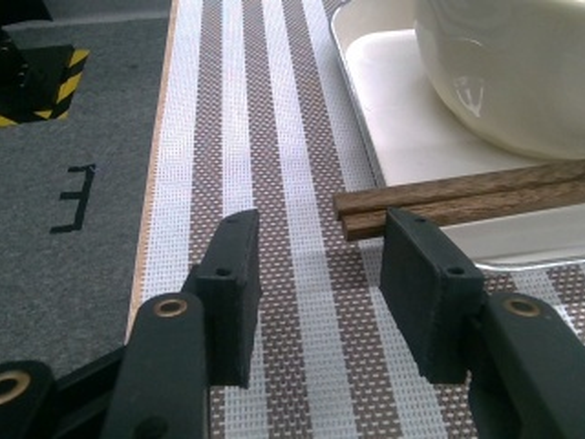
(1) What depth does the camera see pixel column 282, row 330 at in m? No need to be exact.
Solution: 0.12m
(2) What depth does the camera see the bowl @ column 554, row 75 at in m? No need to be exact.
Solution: 0.10m
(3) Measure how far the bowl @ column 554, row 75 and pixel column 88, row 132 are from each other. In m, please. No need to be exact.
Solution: 1.13m
